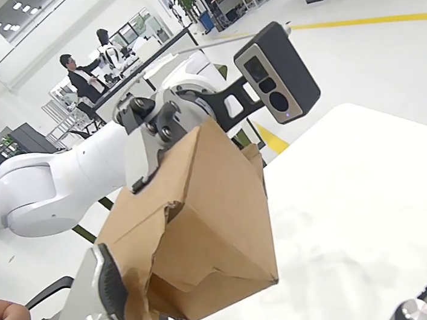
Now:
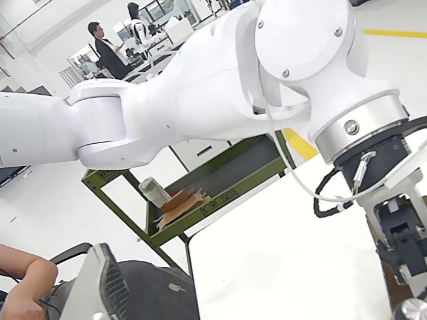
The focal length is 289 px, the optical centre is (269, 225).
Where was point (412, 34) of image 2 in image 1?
[379, 20]
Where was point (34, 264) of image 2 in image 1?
[9, 308]
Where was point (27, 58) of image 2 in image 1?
[9, 98]
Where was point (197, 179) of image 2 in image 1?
hidden
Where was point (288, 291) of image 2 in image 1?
[253, 304]
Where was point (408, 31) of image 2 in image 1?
[376, 18]
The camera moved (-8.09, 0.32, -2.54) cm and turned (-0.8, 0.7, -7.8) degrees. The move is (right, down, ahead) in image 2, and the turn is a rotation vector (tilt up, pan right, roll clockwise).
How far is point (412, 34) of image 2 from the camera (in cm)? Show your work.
Match in image 1: (379, 20)
Lens distortion: too large to triangulate
Estimated depth ~ 226.8 cm
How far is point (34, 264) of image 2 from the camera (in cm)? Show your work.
Match in image 1: (9, 308)
Lens distortion: too large to triangulate
Estimated depth ~ 68.3 cm
